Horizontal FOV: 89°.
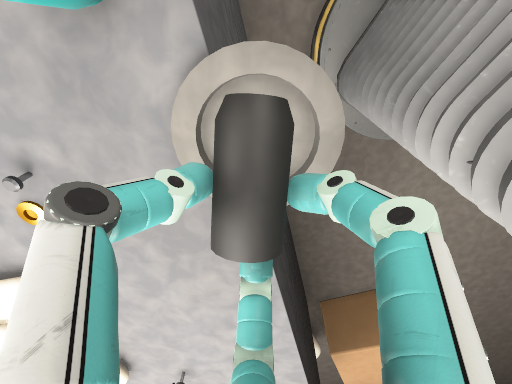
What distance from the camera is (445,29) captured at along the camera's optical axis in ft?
1.36

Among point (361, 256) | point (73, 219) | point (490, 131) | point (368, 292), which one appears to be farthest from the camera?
point (368, 292)

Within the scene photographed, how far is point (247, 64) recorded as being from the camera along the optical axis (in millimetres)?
270

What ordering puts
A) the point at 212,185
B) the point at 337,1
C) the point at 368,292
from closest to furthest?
the point at 212,185 < the point at 337,1 < the point at 368,292

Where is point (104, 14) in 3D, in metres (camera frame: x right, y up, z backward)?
(-0.157, 0.184, -0.269)

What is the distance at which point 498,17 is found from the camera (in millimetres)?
332

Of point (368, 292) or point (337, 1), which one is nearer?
point (337, 1)

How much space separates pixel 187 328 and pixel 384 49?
75.1 cm

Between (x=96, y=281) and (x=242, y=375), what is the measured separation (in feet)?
0.26

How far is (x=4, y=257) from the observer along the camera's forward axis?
459 mm

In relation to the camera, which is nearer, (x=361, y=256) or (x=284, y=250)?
(x=284, y=250)

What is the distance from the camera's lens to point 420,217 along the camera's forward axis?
7.1 centimetres

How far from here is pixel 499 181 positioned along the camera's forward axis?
26.2 centimetres

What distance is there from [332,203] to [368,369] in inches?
72.85

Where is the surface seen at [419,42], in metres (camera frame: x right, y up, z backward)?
(0.292, 0.267, -0.463)

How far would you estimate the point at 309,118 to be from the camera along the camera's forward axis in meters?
0.31

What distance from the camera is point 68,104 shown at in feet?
1.04

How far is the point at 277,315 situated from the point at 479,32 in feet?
1.83

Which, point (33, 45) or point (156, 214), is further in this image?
point (33, 45)

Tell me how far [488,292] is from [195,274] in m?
2.05

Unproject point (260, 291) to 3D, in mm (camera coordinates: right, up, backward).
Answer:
(2, -51, -134)

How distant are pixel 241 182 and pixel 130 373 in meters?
0.80

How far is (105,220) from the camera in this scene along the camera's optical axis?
70 millimetres
